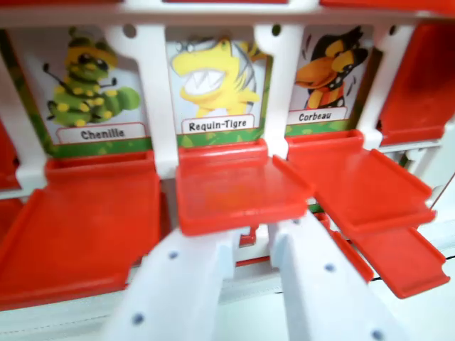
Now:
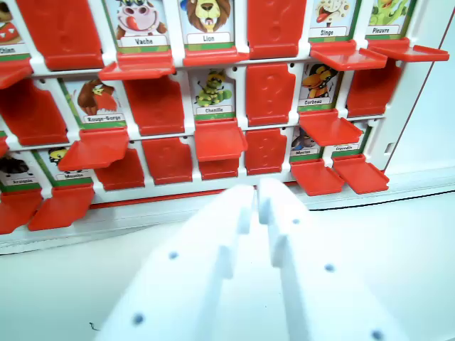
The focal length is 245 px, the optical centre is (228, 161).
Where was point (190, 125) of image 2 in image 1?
[33, 172]
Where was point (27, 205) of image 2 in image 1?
out of view
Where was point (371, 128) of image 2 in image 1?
[410, 162]
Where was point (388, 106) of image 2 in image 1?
[449, 127]
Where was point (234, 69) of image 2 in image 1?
[131, 33]
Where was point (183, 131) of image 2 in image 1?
[17, 186]
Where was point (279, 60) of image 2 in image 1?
[243, 13]
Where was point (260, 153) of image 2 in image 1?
hidden
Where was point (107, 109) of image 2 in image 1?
out of view
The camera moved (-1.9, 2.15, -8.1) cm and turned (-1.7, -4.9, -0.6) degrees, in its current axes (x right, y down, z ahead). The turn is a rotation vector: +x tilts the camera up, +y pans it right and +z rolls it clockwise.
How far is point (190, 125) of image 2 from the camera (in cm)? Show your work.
In image 1: (33, 172)
Lens distortion: small
Corrected for the turn = (33, 172) rotated by (1.7, 4.9, 0.6) degrees = (65, 162)
Shift in x = 65 − 190 = -125 px
Pixels from centre = 65 − 228 = -163 px
Depth = (focal length × move right − pixels from centre × move ahead) / shift = (245 × (-1.9) − (-163) × (-8.1)) / (-125) = (-465.5 − 1320.3) / (-125) = -1785.8 / (-125) = 14.3 cm
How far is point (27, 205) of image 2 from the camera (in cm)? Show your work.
In image 1: out of view, so can't triangulate
Estimated depth ≈ 15.2 cm
